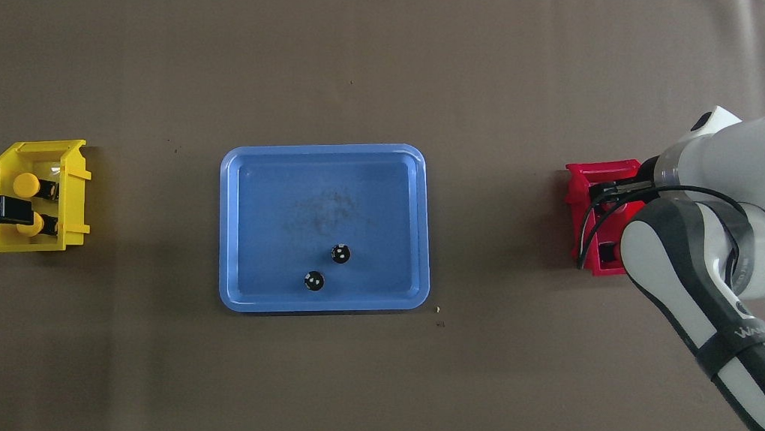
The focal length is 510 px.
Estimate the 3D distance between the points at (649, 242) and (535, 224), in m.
0.355
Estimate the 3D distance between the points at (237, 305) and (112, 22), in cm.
53.1
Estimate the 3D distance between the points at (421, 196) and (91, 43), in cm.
62.0
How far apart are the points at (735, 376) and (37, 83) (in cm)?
102.0
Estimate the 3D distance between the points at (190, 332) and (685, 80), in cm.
93.4
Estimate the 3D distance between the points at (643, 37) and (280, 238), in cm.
70.9
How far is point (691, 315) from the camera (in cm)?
45.7
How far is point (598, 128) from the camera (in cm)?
87.2
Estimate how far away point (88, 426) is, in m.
0.811
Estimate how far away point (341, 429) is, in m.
0.814
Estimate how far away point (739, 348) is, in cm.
40.9
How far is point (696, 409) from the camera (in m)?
0.814
